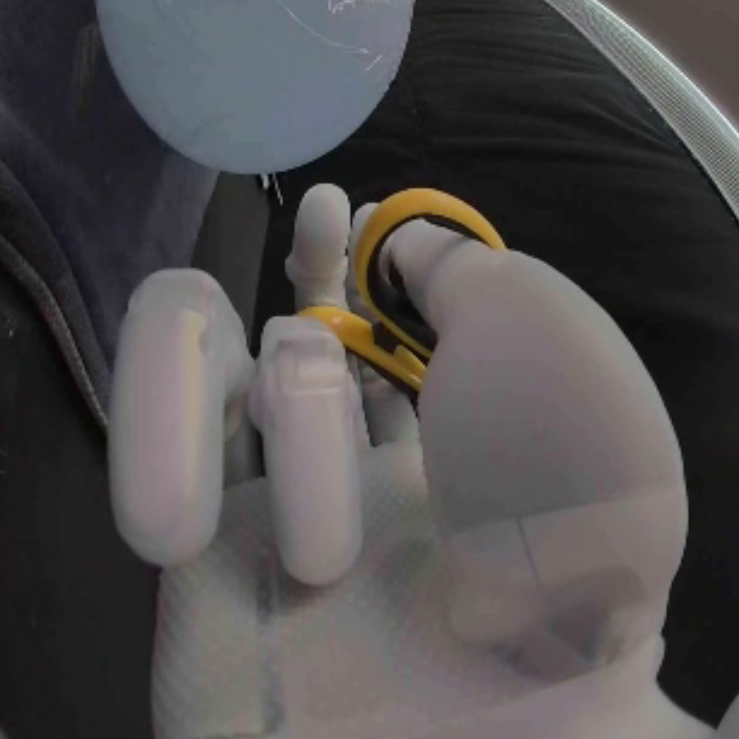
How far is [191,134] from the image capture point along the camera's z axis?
0.402 feet

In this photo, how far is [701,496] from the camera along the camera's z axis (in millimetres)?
517

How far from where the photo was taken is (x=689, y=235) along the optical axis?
2.395 feet

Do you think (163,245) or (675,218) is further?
(675,218)

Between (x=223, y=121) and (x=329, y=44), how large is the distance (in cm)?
5.4

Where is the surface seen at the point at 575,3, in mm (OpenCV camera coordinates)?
(1272, -1858, 1217)

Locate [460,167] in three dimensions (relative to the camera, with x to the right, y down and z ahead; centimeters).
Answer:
(25.7, -46.9, 84.1)

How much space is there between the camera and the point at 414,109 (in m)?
0.945

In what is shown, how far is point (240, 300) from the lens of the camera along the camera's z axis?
0.320 m

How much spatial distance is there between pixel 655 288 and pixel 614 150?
0.529m

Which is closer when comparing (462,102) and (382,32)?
(382,32)

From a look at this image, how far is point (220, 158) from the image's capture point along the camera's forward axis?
14.0 centimetres

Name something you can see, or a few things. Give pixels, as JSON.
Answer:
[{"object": "yellow handles", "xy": [423, 204]}, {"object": "cloth", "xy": [8, 71]}]

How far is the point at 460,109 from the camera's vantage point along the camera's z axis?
0.940m

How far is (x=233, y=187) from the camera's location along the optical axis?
300 mm

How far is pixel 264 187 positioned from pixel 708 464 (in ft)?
3.540

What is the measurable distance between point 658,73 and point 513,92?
0.917 metres

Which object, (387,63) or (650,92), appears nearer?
(387,63)
